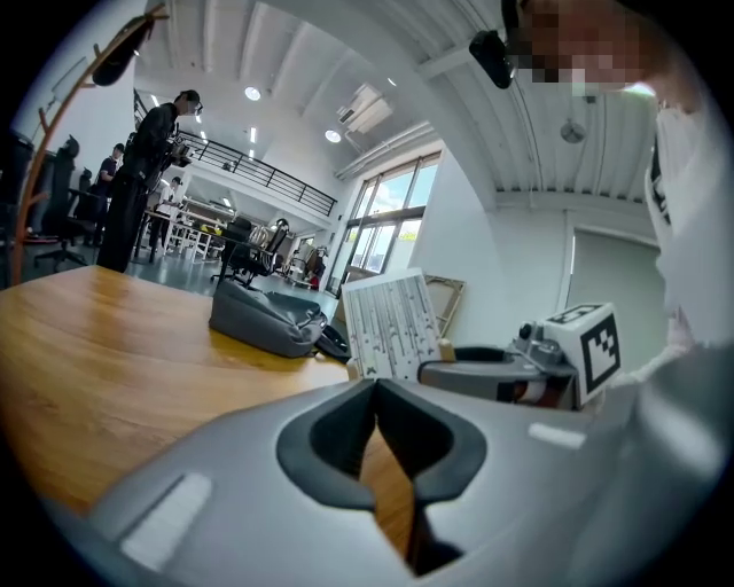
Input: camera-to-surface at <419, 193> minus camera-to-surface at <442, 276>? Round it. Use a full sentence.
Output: How much farther the surface at <419, 193> is than the surface at <442, 276> from the camera: 1.1 meters.
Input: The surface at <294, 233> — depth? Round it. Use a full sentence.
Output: The surface at <294, 233> sits 6.0 meters from the camera.
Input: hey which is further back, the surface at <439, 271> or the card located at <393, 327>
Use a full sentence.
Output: Ranking the surface at <439, 271> and the card located at <393, 327> by depth, the farther comes out as the surface at <439, 271>.
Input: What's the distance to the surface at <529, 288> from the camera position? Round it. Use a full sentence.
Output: The scene depth at the surface at <529, 288> is 1.5 meters.
